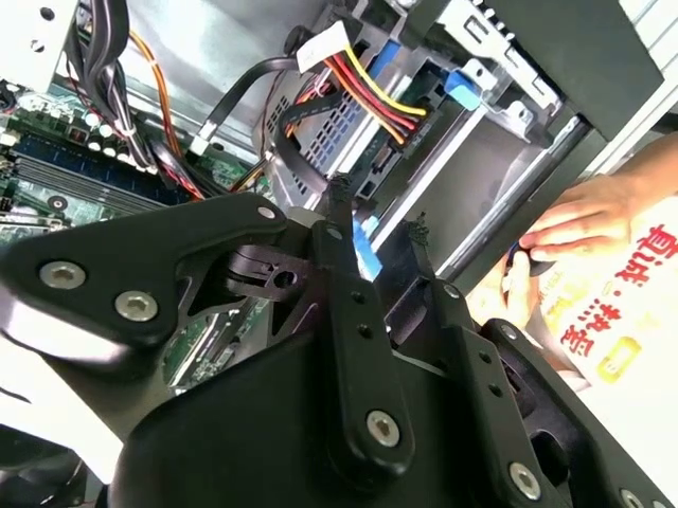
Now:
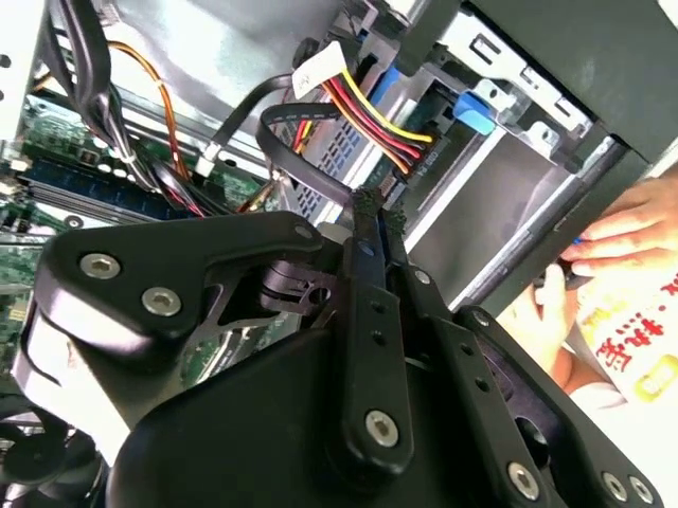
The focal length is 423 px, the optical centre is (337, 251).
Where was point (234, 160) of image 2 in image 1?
[222, 144]
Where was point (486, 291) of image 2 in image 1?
[468, 259]
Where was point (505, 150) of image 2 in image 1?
[482, 134]
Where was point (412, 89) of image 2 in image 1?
[406, 68]
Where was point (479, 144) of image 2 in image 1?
[464, 121]
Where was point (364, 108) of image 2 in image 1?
[365, 82]
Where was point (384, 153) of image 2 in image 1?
[381, 126]
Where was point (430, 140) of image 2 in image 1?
[424, 113]
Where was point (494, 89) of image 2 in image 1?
[480, 68]
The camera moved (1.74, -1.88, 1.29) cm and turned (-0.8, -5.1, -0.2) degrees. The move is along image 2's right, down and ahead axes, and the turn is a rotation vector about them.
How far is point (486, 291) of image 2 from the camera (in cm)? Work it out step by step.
In image 1: (468, 259)
Lens distortion: small
Corrected for the turn = (468, 259) rotated by (0.8, 5.1, 0.2) degrees = (511, 254)
Disparity in y = 254 - 291 = -37 px
Pixels from centre = 254 - 251 = 3 px
Depth = (focal length × move down - pixels from centre × move ahead) / disparity = (423 × (-1.88) - 3 × 1.29) / (-37) = (-795.24 - 3.87) / (-37) = -799.11 / (-37) = 21.6 cm
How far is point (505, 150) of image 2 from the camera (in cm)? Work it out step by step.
In image 1: (482, 134)
Lens distortion: small
Corrected for the turn = (482, 134) rotated by (0.8, 5.1, 0.2) degrees = (527, 124)
Disparity in y = 124 - 150 = -26 px
Pixels from centre = 124 - 251 = -127 px
Depth = (focal length × move down - pixels from centre × move ahead) / disparity = (423 × (-1.88) - (-127) × 1.29) / (-26) = (-795.24 - (-163.83)) / (-26) = -631.41 / (-26) = 24.3 cm
